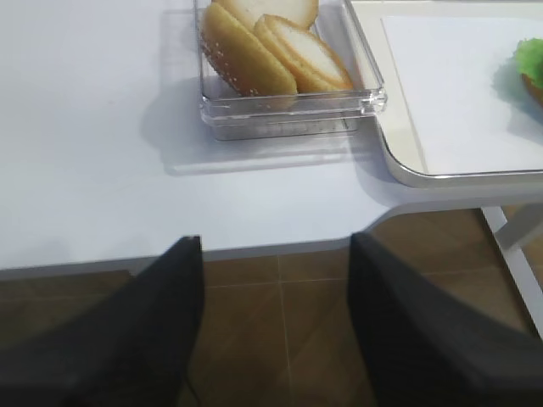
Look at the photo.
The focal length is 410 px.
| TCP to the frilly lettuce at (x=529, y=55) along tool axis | 28 centimeters |
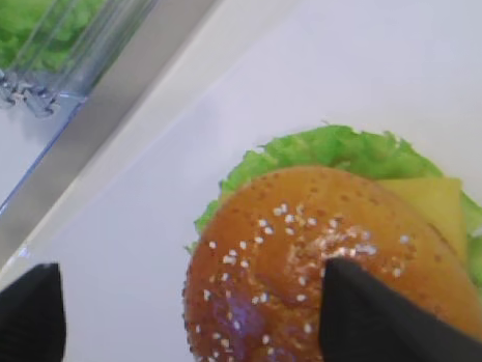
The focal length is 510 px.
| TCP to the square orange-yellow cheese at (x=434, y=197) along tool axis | 4 centimeters |
